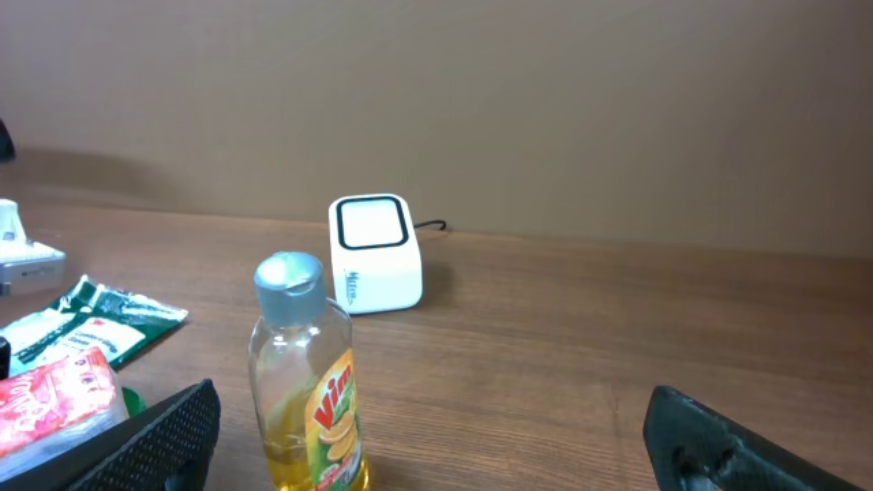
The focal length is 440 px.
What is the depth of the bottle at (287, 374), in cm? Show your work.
Actual span ~ 5.0 cm
Endpoints: (250, 379), (354, 367)
Span in the image = sqrt((354 - 250)**2 + (379 - 367)**2) = 105 px
Depth = focal length * actual span / span in the image = 440 * 5.0 / 105 = 21.0 cm
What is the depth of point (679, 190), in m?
0.561
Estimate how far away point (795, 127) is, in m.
0.505
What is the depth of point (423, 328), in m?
0.433
